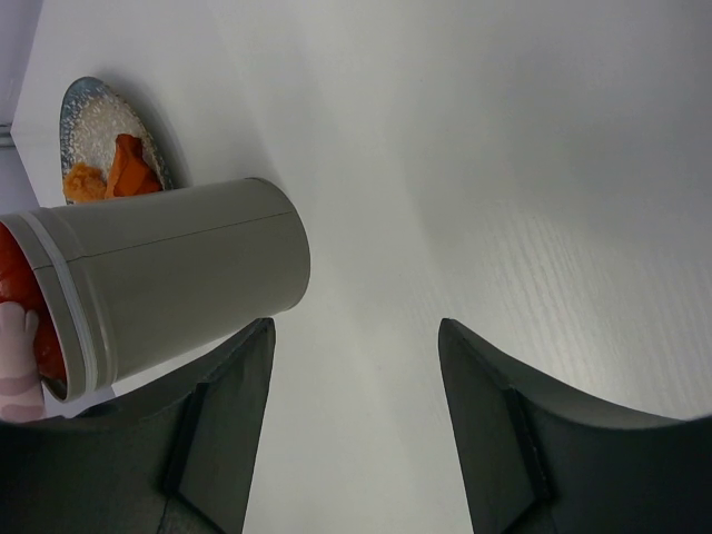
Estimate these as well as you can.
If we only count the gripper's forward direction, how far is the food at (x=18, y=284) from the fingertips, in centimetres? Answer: 4.3 cm
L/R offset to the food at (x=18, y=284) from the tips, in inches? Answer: left: 6.1 in
